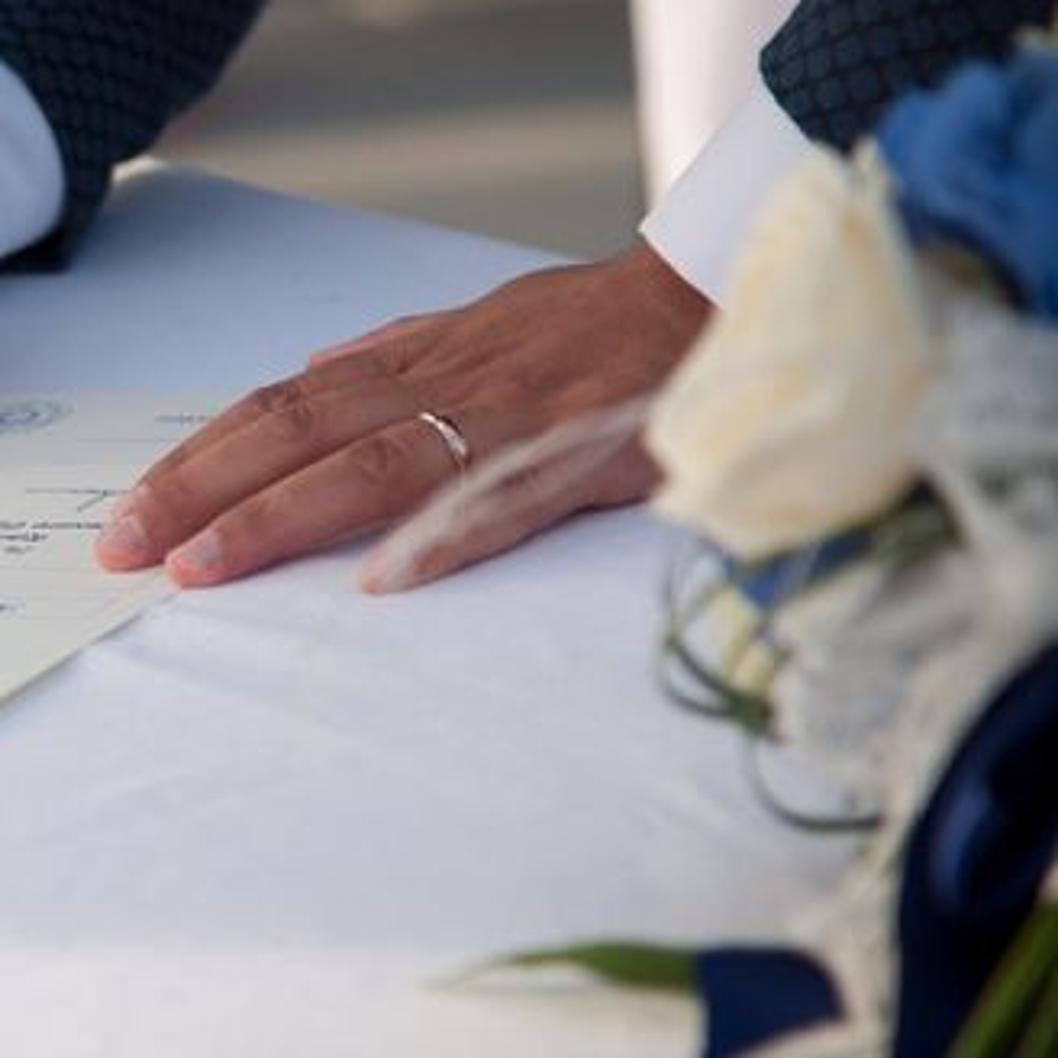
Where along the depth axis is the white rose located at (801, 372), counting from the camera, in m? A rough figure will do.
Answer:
0.74
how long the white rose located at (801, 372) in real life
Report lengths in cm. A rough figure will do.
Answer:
7
